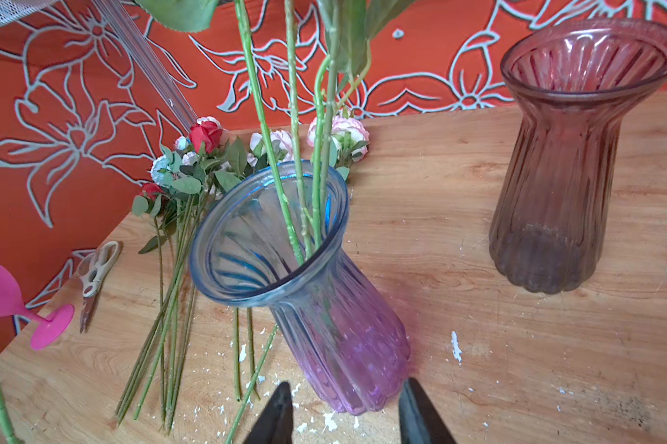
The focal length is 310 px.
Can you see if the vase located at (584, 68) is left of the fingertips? No.
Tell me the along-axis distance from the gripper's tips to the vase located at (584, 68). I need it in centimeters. 19.6 cm from the fingertips.
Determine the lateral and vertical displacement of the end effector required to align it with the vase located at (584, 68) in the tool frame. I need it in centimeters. Move the gripper 17.7 cm right and 8.2 cm up.
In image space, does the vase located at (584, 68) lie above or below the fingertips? The vase located at (584, 68) appears above the fingertips in the picture.
